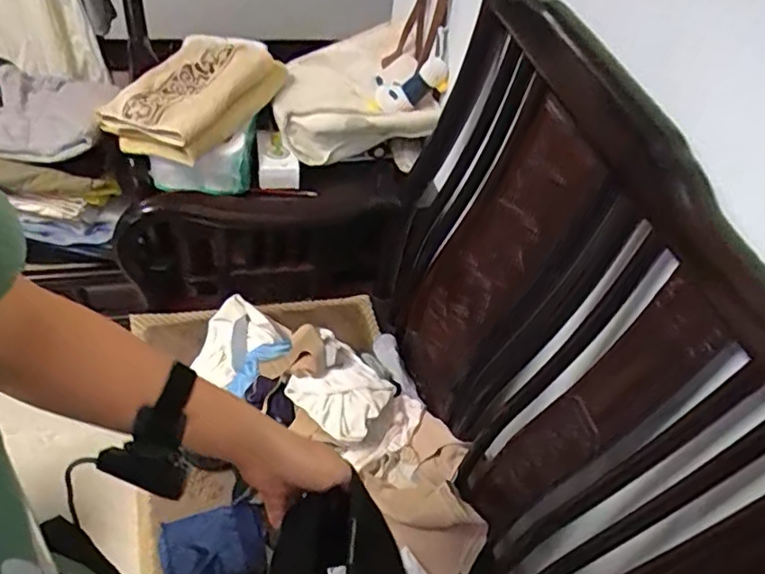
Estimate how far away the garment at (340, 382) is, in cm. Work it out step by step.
Edge pixels: (314, 330), (393, 398)
Actual span ~ 18.1 cm
Apparent span = sqrt((393 - 314)**2 + (398 - 330)**2) = 104 px
Focal length ~ 590 px
Distance = focal length * actual span / apparent span = 590 * 18.1 / 104 = 102.7 cm
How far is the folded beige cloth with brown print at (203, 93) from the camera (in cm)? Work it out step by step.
Edge pixels: (126, 153), (264, 44)
Actual span ~ 33.7 cm
Apparent span = sqrt((264 - 126)**2 + (153 - 44)**2) = 176 px
Distance = focal length * actual span / apparent span = 590 * 33.7 / 176 = 113.0 cm
